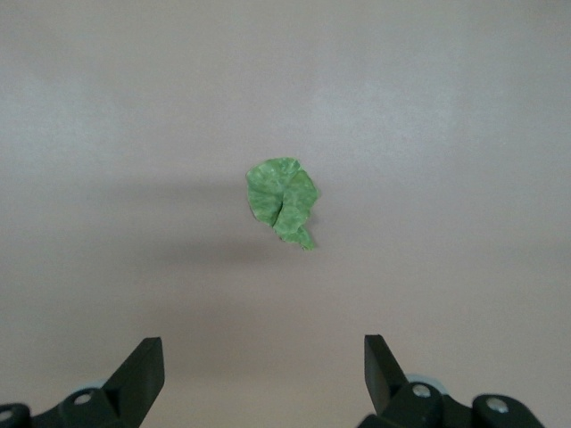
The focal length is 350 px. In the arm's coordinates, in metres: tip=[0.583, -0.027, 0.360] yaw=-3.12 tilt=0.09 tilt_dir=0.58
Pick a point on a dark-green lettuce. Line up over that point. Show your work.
Dark-green lettuce: at (283, 201)
Where the gripper would land: (295, 217)
Gap right in the picture ≈ -0.018 m
Gap up in the picture ≈ 0.022 m
Picture right, in the arm's axes = (cos(yaw), sin(yaw)) = (cos(-3.12), sin(-3.12)) = (-1.000, -0.022)
Picture up, in the arm's axes = (-sin(yaw), cos(yaw)) = (0.022, -1.000)
Move = gap right × picture right + gap up × picture up = -0.018 × (-1.000, -0.022) + 0.022 × (0.022, -1.000) = (0.018, -0.022) m
New position = tip + move = (0.583, -0.027) + (0.018, -0.022) = (0.601, -0.049) m
Distance to move = √(0.018² + (-0.022)²) = 0.028 m
Lined up already (within 0.02 m)? 0.028 ≥ 0.02, so no
